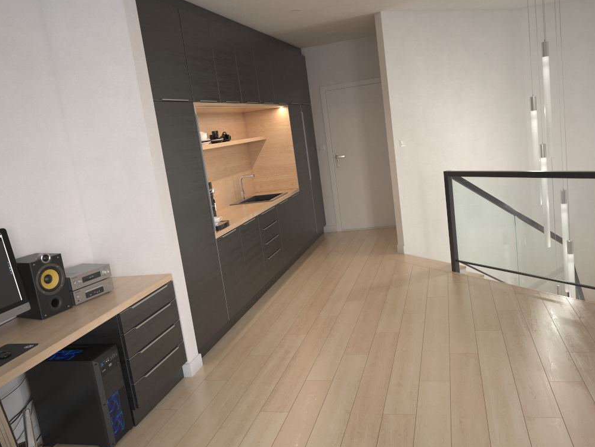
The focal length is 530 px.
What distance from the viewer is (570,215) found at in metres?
4.06

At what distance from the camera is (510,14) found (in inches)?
262

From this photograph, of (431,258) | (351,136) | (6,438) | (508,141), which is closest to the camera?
(6,438)

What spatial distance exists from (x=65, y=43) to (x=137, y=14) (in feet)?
1.67

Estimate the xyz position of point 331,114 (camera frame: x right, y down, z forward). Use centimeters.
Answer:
(49, -158, 764)

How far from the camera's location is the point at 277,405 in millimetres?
3145

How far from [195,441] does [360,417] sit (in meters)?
0.91

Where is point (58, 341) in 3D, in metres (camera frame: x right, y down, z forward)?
(-1.14, 0.56, 2.53)

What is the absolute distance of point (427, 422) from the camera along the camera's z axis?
2762 mm

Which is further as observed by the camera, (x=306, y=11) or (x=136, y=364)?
(x=306, y=11)

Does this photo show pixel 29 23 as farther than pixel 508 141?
No

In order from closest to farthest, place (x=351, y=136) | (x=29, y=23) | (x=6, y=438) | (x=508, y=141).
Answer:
(x=6, y=438)
(x=29, y=23)
(x=508, y=141)
(x=351, y=136)

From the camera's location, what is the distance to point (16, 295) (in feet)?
9.24

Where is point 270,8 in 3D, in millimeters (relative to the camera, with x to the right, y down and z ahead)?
(-250, -1976, 4866)

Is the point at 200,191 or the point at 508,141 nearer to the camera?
the point at 200,191

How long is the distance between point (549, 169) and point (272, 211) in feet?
12.9

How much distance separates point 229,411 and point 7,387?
1.24m

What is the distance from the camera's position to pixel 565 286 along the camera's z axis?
5.72m

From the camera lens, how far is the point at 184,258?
3.75 m

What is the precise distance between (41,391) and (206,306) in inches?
52.3

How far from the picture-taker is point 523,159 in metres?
7.03

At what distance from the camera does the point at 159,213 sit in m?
3.51

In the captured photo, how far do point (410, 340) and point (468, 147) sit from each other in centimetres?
349
